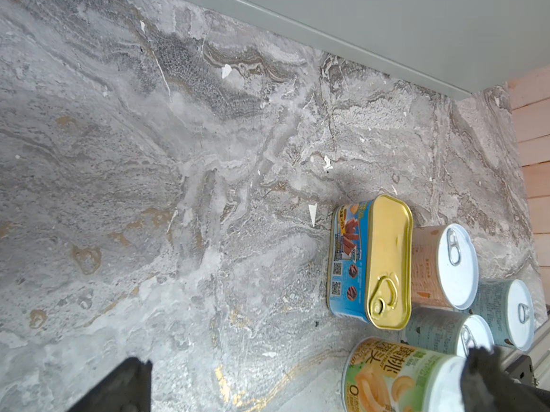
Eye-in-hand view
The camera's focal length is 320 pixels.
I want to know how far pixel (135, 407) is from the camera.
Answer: 9 cm or so.
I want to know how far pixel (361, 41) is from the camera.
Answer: 30 cm or so.
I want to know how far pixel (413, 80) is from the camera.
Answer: 39 cm or so.
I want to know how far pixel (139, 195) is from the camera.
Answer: 21 cm or so.
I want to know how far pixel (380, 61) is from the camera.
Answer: 34 cm or so.
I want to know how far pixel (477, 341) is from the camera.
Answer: 30 cm or so.
